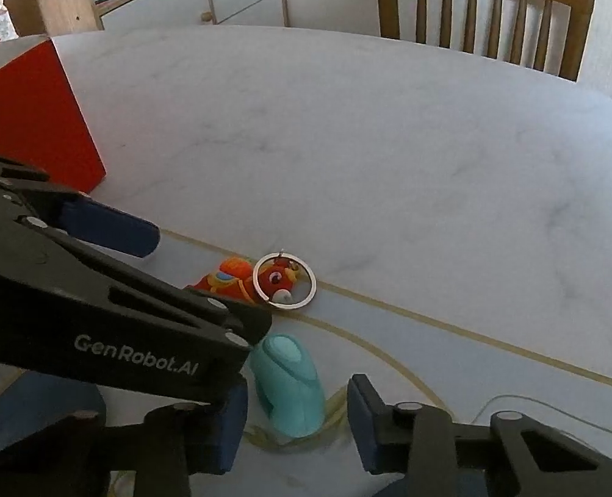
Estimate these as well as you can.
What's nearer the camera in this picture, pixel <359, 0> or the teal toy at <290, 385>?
The nearer one is the teal toy at <290, 385>.
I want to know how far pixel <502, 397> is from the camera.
The camera is 159 mm from pixel <502, 397>.
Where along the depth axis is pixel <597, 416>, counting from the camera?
146 mm from the camera.
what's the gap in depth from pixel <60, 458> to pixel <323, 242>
I'd say 162 mm.
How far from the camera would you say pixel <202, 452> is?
The depth is 83 mm.
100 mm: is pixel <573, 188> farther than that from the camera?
yep
